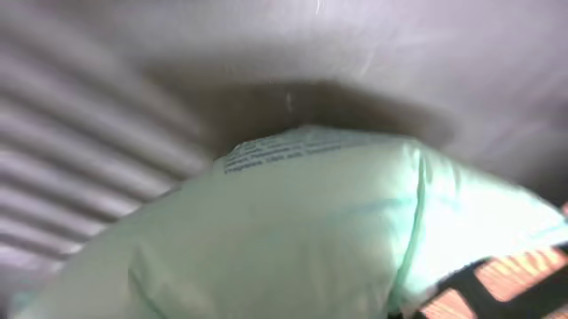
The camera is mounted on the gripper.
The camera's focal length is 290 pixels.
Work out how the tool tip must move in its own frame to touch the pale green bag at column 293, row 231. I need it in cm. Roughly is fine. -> right 0cm, up 2cm, back 1cm
